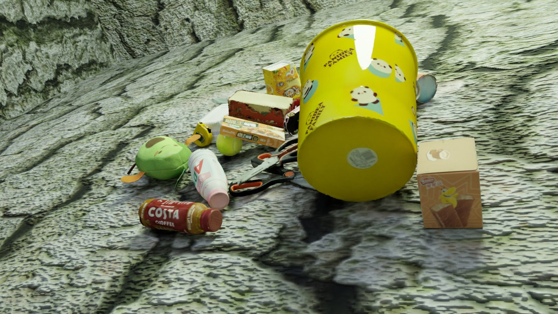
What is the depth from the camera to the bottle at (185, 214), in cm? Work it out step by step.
Opposite edges: (138, 211), (222, 221)
Actual span parallel to the image plane ≈ 15.6 cm
Span in the image = √((222 − 138)² + (221 − 211)²) = 85 px
Focal length ≈ 400 px
Depth = focal length × actual span / span in the image = 400 × 15.6 / 85 = 73.4 cm
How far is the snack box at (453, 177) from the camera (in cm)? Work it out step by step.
Opposite edges: (450, 138), (450, 228)
Actual span parallel to the image plane ≈ 12.8 cm
Span in the image = 228 − 138 = 90 px
Depth = focal length × actual span / span in the image = 400 × 12.8 / 90 = 56.9 cm
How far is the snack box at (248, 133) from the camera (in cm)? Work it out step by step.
Opposite edges: (221, 125), (284, 139)
Actual span parallel to the image plane ≈ 15.7 cm
Span in the image = √((284 − 221)² + (139 − 125)²) = 65 px
Depth = focal length × actual span / span in the image = 400 × 15.7 / 65 = 96.6 cm
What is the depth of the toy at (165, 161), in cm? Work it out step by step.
Opposite edges: (120, 181), (200, 135)
Actual span parallel to the image plane ≈ 22.7 cm
Span in the image = √((200 − 120)² + (181 − 135)²) = 92 px
Depth = focal length × actual span / span in the image = 400 × 22.7 / 92 = 98.7 cm
